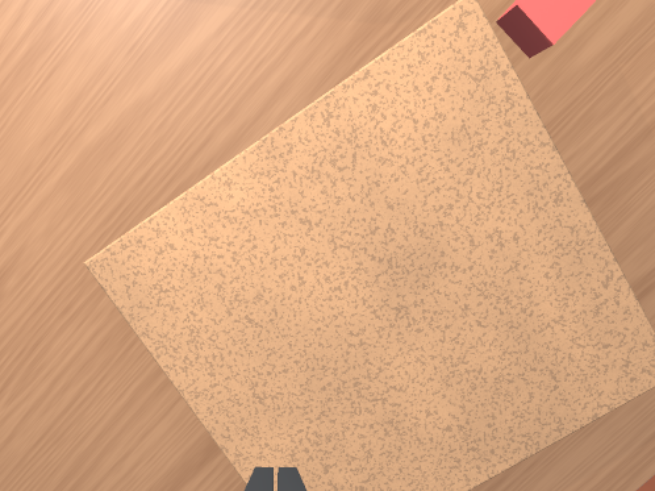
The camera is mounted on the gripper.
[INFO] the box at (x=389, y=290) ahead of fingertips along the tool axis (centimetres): 8
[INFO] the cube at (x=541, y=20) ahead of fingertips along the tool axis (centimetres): 9
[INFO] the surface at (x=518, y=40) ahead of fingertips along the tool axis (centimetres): 11
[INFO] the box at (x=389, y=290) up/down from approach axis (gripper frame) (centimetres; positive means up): 3
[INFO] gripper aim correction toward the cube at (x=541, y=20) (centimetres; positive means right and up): (9, 13)
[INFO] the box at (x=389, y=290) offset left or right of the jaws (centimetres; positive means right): 4
